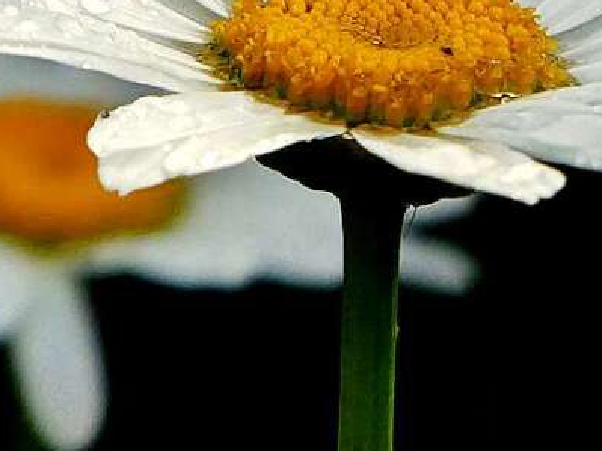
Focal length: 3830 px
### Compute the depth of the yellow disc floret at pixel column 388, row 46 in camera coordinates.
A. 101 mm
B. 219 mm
B

